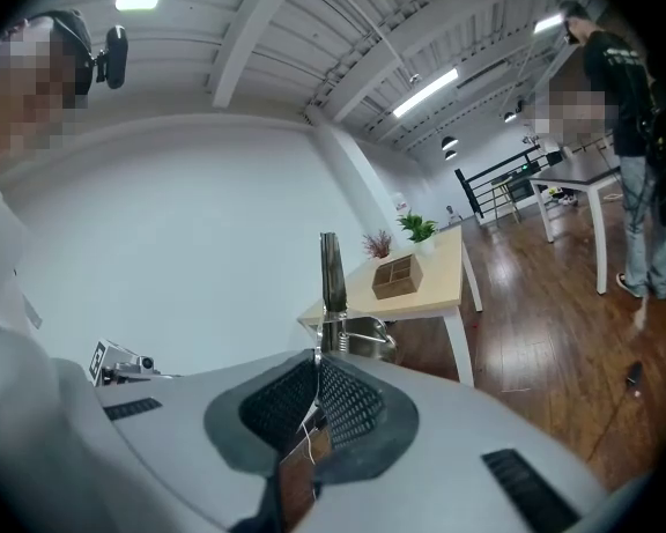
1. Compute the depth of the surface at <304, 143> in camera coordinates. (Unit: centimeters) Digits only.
184.0
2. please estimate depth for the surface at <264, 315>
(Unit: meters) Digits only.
1.041
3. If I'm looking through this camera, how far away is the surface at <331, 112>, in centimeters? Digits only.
191.6
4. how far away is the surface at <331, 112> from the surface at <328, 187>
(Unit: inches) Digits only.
47.6
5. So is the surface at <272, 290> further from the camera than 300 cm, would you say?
No
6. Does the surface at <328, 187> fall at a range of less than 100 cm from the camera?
No
